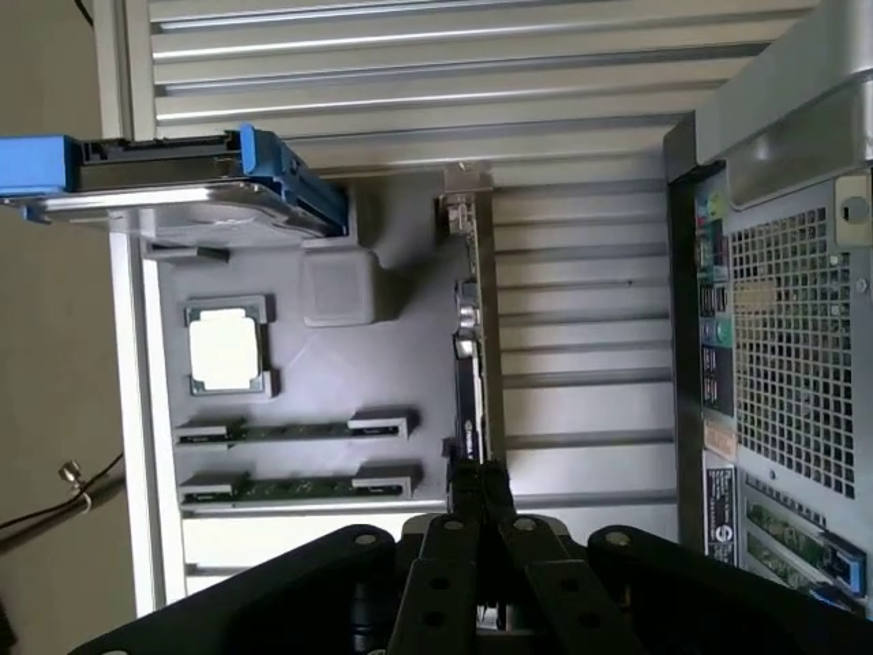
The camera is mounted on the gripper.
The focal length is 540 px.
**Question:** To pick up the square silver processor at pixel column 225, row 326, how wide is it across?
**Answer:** 4.6 cm.

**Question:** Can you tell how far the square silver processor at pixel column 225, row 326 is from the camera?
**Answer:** 32.8 cm.

